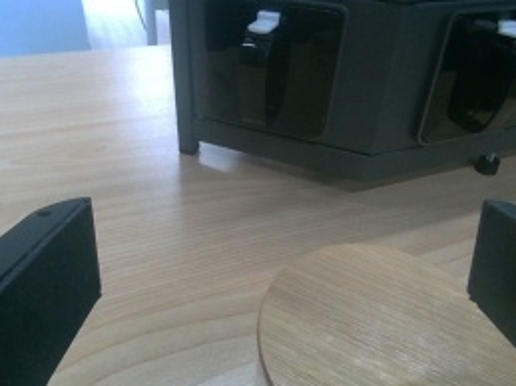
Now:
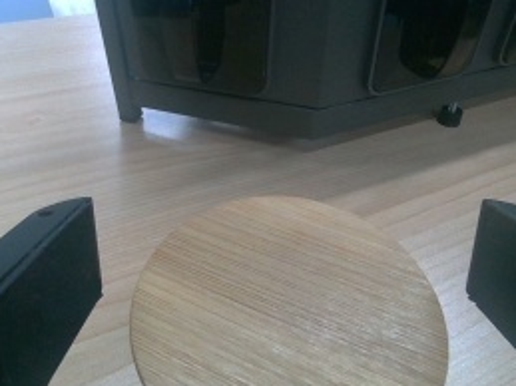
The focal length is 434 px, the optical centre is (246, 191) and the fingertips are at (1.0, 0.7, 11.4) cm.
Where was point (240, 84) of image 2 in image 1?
[300, 128]
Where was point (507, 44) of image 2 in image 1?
out of view
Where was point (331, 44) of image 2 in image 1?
[388, 99]
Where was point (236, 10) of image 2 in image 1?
[301, 62]
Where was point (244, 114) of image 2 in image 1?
[300, 155]
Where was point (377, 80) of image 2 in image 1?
[426, 132]
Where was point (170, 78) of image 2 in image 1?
[236, 119]
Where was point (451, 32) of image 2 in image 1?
[498, 93]
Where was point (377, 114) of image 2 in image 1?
[422, 161]
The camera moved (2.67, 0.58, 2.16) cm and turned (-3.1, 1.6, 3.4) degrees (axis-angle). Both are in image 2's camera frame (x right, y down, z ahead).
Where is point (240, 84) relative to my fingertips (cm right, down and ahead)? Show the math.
Same point in image 1: (300, 128)
Lens distortion: small
With the camera's turn undone = (300, 128) rotated by (3.1, -1.6, -3.4) degrees = (284, 101)
Shift in x = 284 - 240 = 44 px
Pixels from centre = 284 - 246 = 38 px
Depth = (focal length * move right - pixels from centre * move ahead) / shift = (434 * 2.67 - 38 * 2.16) / 44 = (1158.78 - 82.08) / 44 = 1076.7 / 44 = 24.5 cm
Right of the camera = (x - centre x) * depth / focal length = (240 - 246) * 24.5 / 434 = -0.3 cm
Down from the camera = (y - centre y) * depth / focal length = (84 - 191) * 24.5 / 434 = -6.0 cm
Offset = (right, down, depth) - fingertips = (-0.3, -6.0, 24.5) - (1.0, 0.7, 11.4) = (-1.3, -6.7, 13.1) cm
Between the fingers? no
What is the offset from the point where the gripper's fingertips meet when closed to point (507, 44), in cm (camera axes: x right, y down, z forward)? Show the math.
Same point in image 1: out of view, so can't triangulate
Depth ≈ 28.0 cm
Right of the camera ≈ 17.0 cm
Down from the camera ≈ -9.6 cm
Offset = (right, down, depth) - fingertips = (17.0, -9.6, 28.0) - (1.0, 0.7, 11.4) = (16.0, -10.3, 16.6) cm
Between the fingers? no
